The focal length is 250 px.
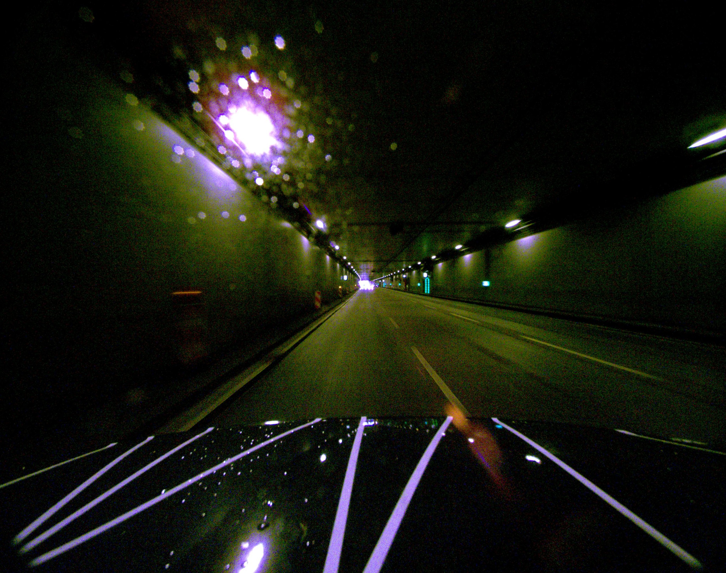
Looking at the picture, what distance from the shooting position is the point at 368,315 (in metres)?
14.2

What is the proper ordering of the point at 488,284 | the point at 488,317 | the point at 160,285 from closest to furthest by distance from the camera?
1. the point at 160,285
2. the point at 488,317
3. the point at 488,284

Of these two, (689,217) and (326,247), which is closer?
(689,217)

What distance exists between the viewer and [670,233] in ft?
25.0

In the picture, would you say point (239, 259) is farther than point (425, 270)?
No

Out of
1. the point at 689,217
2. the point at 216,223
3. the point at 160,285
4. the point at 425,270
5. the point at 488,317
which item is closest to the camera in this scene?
the point at 160,285

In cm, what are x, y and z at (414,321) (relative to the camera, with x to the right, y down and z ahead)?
(236, 152, 1196)

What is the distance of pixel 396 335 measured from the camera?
346 inches

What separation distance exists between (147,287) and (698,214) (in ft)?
42.7

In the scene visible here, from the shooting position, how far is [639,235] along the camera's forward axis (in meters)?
8.51

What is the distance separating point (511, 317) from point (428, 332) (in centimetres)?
627

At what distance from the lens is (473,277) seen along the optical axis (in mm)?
21846

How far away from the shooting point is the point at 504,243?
16.9 metres

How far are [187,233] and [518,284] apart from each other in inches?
644

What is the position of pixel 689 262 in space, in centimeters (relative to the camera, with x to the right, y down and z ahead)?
(917, -75, 719)

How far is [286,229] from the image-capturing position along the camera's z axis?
1076 cm

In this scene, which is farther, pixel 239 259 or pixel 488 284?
pixel 488 284

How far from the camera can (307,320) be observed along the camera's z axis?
1185cm

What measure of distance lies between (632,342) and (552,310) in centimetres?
570

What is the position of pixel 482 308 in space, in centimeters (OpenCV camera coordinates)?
(796, 127, 1724)

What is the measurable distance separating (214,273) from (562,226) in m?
14.2

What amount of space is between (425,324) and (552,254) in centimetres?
745

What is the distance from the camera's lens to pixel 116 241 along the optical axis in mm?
3450
